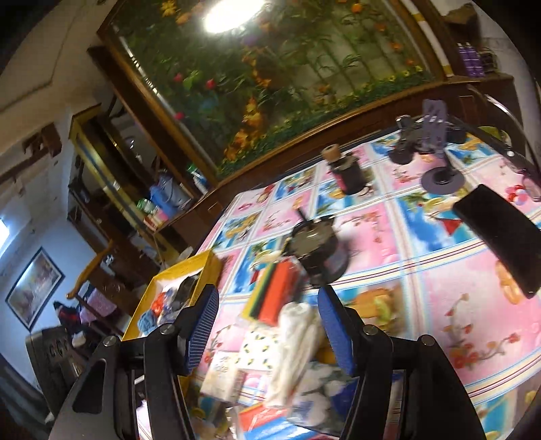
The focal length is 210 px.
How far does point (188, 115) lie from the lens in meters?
1.331

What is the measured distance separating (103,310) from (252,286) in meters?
3.809

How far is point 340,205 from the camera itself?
361 mm

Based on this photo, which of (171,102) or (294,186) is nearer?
(294,186)

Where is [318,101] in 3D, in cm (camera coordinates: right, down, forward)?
(32.2, -82.1, 108.0)

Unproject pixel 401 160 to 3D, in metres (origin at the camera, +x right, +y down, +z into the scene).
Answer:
(0.264, -0.142, 0.326)

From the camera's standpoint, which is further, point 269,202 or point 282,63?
point 282,63

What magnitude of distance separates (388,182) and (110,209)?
15.703 feet

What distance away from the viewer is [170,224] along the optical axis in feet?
5.966

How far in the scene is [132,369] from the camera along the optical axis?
5.7cm

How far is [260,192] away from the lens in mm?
693

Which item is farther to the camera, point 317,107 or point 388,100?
point 317,107

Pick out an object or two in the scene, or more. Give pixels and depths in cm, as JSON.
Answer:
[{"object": "white bag", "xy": [294, 342], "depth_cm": 15.9}]

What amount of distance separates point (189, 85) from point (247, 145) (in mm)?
656

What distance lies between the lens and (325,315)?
0.330 ft

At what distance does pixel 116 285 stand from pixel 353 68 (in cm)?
190.2

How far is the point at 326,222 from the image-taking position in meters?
0.242

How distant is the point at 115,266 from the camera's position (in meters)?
3.372
